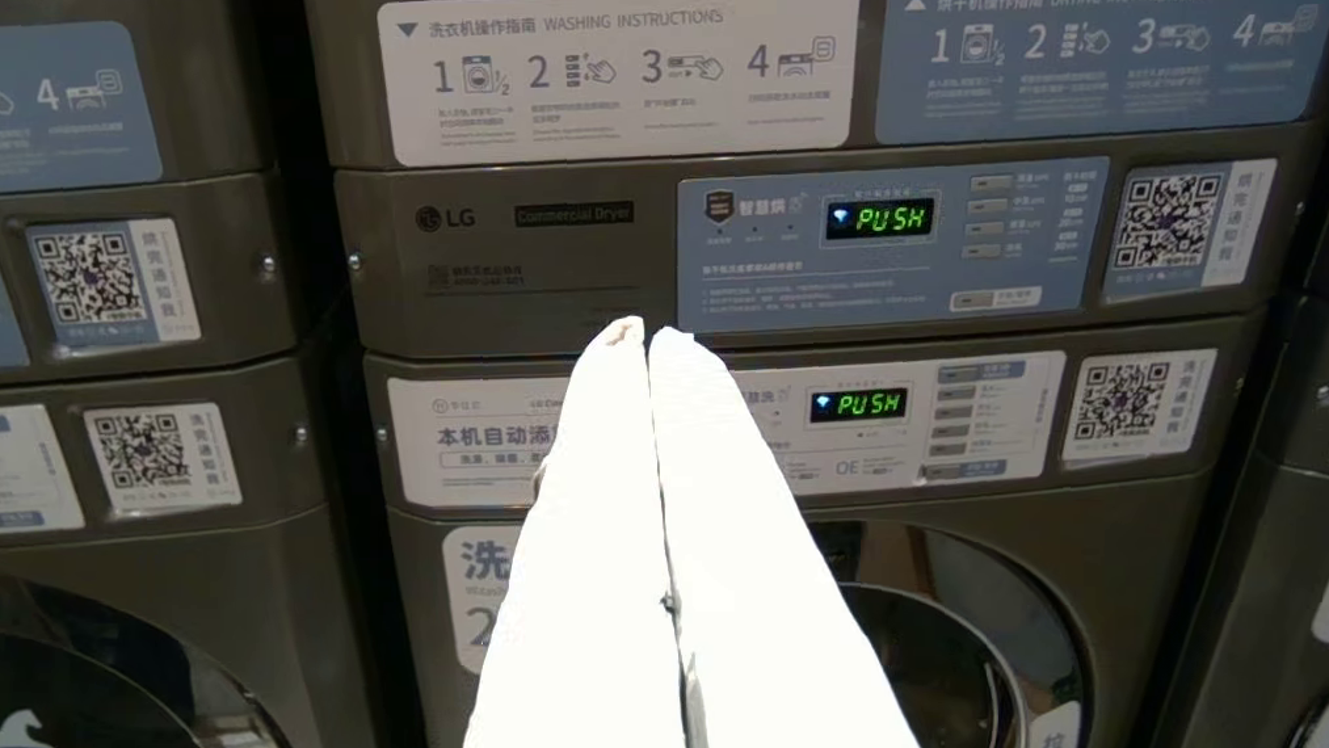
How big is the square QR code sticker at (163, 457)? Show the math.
Actual size ≈ 9.6 cm
Endpoints: (99, 464), (229, 450)
Size in the image = √((229 − 99)² + (464 − 450)²) = 131 px
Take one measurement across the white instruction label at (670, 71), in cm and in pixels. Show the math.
Actual size ≈ 28.3 cm
Endpoints: (386, 85), (853, 63)
Size in the image = √((853 − 386)² + (85 − 63)²) = 468 px
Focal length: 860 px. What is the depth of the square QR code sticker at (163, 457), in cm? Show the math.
Depth = focal length × actual size / size in the image = 860 × 9.6 / 131 = 63.0 cm
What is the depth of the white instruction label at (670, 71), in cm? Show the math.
Depth = focal length × actual size / size in the image = 860 × 28.3 / 468 = 52.0 cm
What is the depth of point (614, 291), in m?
0.58
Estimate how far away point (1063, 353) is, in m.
0.61
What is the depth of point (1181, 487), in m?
0.67
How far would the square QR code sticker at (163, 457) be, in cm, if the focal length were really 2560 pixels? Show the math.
Depth = focal length × actual size / size in the image = 2560 × 9.6 / 131 = 187.6 cm
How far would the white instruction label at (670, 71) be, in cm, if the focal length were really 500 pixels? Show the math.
Depth = focal length × actual size / size in the image = 500 × 28.3 / 468 = 30.2 cm
